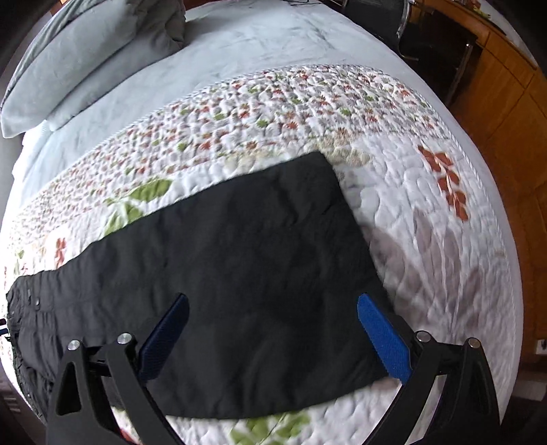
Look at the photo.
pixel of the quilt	(427, 240)
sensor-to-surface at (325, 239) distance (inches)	6.5
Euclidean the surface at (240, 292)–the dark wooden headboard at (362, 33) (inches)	Not visible.
